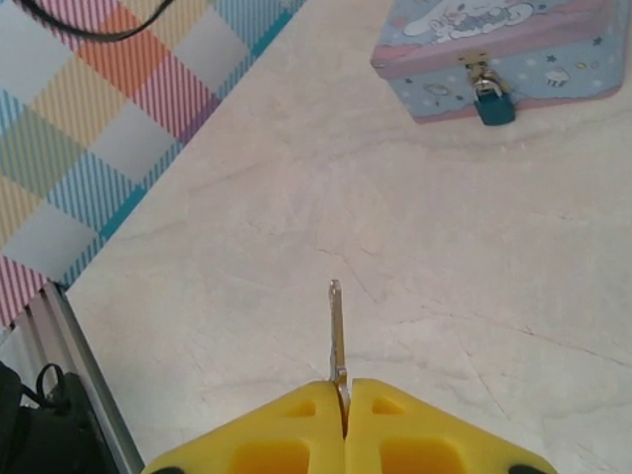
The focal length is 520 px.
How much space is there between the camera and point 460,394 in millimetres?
310

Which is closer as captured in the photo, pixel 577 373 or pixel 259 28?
pixel 577 373

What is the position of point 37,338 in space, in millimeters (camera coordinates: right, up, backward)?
(-345, -125, -655)

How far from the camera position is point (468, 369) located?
1.032ft

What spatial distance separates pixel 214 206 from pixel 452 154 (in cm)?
27.9

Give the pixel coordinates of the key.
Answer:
(335, 326)

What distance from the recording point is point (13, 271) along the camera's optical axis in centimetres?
69.7

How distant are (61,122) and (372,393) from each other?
689 millimetres

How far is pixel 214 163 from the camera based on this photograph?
0.628 m

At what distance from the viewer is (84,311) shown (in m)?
0.625

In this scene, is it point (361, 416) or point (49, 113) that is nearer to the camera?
point (361, 416)

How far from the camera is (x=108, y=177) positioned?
0.723 meters

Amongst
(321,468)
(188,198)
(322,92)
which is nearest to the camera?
(321,468)

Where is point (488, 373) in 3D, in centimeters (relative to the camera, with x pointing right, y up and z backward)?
(10.3, -8.1, -30.6)

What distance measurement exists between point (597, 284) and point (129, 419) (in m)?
0.401

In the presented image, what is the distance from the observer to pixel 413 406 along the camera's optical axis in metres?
0.080

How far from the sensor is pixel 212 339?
466mm

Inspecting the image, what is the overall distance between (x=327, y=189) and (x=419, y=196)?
0.329 ft
